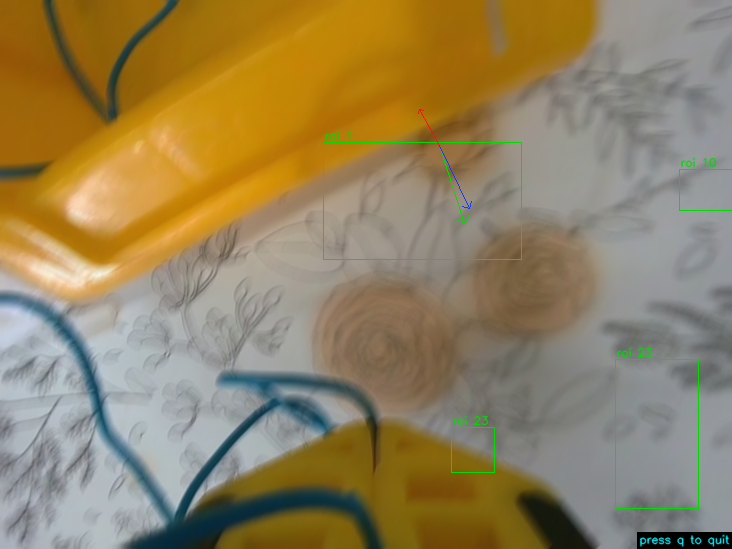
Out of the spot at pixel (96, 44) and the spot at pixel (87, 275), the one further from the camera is the spot at pixel (96, 44).
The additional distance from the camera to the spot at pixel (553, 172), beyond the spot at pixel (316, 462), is 29 millimeters.
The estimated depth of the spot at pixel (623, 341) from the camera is 102 millimeters.
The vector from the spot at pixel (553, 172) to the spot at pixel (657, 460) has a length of 71 millimeters.
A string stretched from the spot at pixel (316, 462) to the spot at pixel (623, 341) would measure 75 millimeters.
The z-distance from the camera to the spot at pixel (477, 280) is 110 millimeters.
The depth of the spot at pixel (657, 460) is 103 millimeters.
